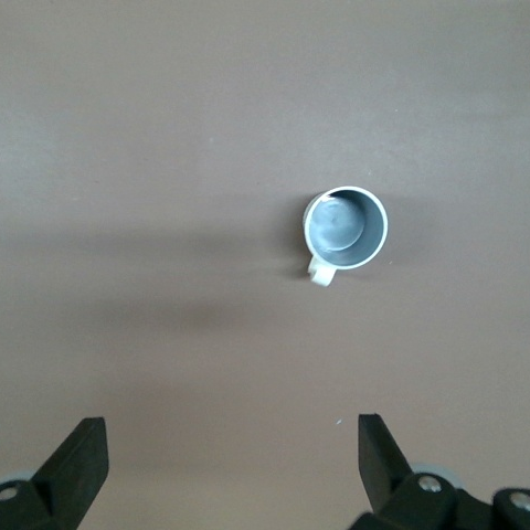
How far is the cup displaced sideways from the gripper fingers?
right by 11.3 centimeters
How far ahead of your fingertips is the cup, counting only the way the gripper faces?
36.2 centimeters
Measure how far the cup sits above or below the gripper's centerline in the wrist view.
up by 7.7 centimeters
